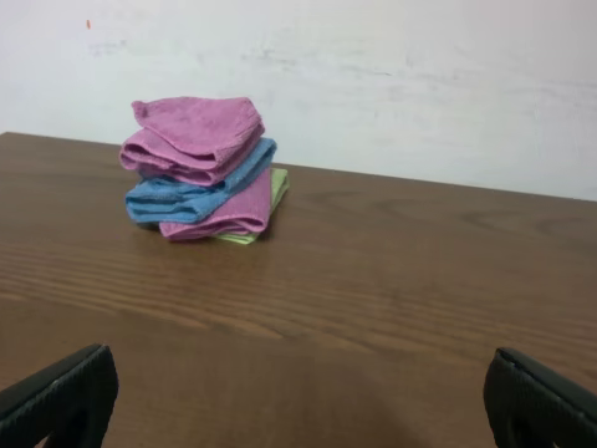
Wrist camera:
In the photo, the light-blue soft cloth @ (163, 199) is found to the left of the gripper.
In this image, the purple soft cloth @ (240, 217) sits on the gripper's left.
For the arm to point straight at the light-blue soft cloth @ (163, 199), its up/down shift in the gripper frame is 84 mm down.
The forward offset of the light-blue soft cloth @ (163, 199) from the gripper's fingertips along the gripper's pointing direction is 304 mm.
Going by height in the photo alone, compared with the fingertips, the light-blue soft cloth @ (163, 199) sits higher.
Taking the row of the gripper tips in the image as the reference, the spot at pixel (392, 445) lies below it.
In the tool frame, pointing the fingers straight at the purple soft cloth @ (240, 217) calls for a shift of 57 mm left and 101 mm down.
